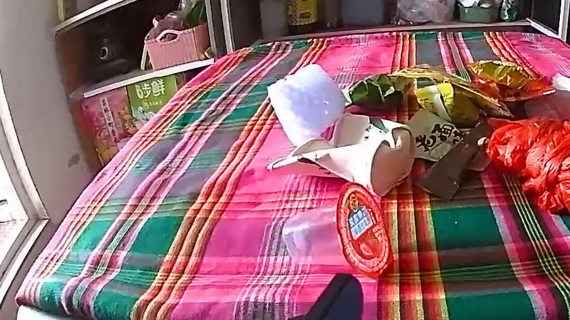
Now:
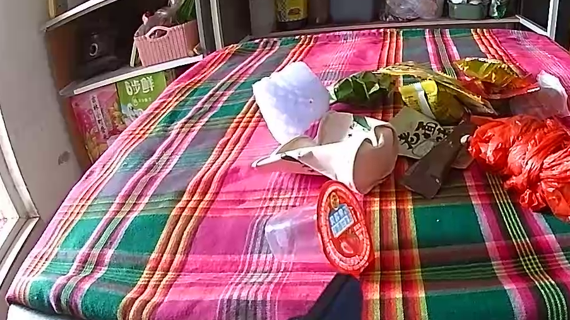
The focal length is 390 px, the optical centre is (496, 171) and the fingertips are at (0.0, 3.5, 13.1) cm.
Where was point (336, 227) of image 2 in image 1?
[356, 229]
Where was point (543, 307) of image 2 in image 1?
[563, 308]
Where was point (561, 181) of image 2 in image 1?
out of view
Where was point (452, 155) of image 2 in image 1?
[469, 157]
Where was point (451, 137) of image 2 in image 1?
[467, 139]
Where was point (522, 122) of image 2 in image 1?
[540, 124]
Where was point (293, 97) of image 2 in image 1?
[308, 100]
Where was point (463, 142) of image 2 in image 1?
[480, 144]
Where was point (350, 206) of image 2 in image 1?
[368, 208]
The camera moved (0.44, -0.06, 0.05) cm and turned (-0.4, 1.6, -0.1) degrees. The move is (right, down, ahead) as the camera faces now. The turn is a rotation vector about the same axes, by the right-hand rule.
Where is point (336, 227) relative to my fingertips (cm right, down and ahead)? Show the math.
Same point in image 1: (356, 229)
Lens distortion: too large to triangulate
Depth by eye ≈ 17.0 cm
Right of the camera ≈ -7.4 cm
Down from the camera ≈ 2.6 cm
From the fingertips = (right, down, depth) − fingertips = (-7.4, 2.6, 17.0) − (0.0, 3.5, 13.1) = (-7.4, -0.9, 3.9) cm
If I closed now, would that point be between the fingertips? no
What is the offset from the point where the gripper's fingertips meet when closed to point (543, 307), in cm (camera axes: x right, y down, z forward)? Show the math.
Same point in image 1: (563, 308)
Lens distortion: small
With the camera's turn undone = (563, 308) rotated by (0.4, -1.6, 0.1) degrees = (551, 304)
Shift in x = 551 − 543 = 8 px, too small to triangulate
Depth by eye ≈ 16.3 cm
Right of the camera ≈ 2.1 cm
Down from the camera ≈ 6.0 cm
From the fingertips = (right, down, depth) − fingertips = (2.1, 6.0, 16.3) − (0.0, 3.5, 13.1) = (2.1, 2.5, 3.2) cm
If I closed now, would that point be between the fingertips? no
